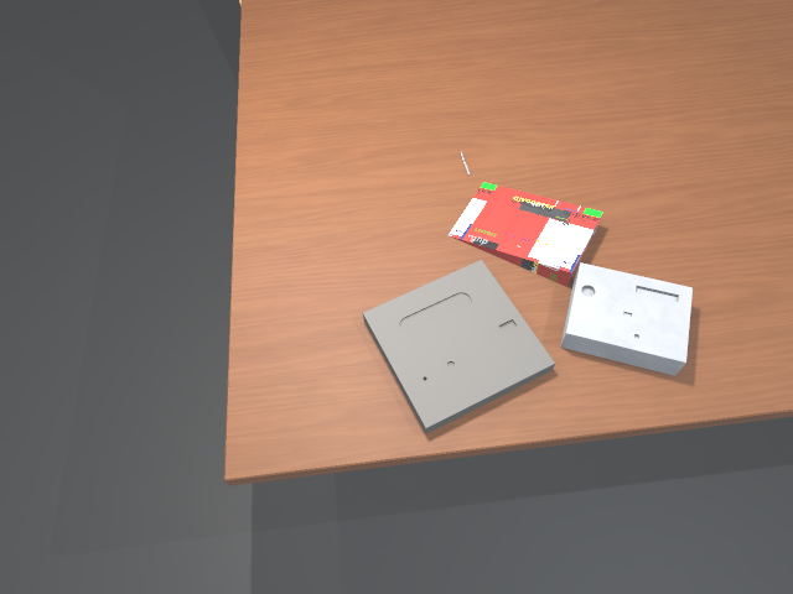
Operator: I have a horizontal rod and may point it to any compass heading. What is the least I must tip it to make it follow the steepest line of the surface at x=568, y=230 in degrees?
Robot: 11
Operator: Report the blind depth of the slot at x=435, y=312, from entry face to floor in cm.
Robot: 0.3
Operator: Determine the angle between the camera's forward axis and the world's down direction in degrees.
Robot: 31
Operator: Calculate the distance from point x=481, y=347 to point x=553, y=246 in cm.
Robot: 21.3
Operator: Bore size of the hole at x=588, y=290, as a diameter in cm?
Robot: 2.0
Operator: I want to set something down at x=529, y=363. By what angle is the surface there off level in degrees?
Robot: 0
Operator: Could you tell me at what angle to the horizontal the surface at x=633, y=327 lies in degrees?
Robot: 0
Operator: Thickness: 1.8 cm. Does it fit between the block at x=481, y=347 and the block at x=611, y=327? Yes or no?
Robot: yes
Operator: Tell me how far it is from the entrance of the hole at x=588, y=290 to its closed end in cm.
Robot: 0.8
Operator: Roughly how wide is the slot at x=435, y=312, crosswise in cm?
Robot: 2.9
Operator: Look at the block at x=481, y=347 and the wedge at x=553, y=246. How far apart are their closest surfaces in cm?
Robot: 3.3
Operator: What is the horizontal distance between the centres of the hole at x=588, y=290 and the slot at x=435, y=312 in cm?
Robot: 22.9
